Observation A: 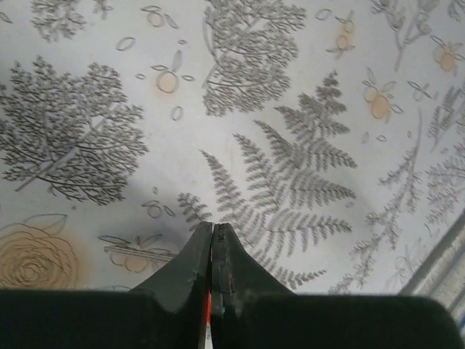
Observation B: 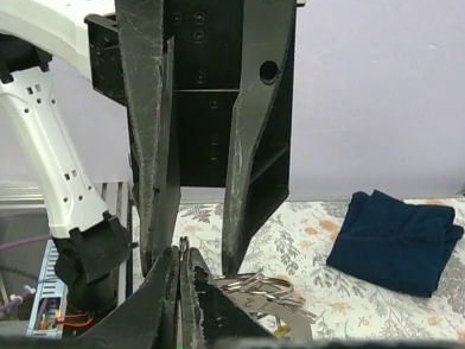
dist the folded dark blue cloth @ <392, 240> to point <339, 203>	15.6cm.
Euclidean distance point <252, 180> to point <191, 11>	7.7cm.
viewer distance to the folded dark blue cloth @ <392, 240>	76.7cm.
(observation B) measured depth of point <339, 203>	90.3cm.
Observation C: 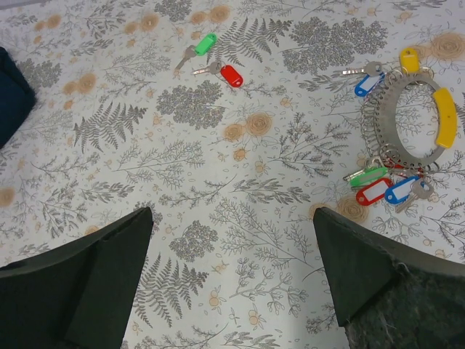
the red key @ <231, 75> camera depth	46.5cm.
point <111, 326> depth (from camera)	10.1cm.
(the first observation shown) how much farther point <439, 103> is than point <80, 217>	7.5cm.
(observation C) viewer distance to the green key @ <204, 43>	49.6cm.
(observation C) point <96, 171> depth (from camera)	49.3cm.
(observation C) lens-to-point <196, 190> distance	43.3cm.
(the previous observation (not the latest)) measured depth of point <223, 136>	22.3cm.
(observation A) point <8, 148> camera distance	13.0cm.
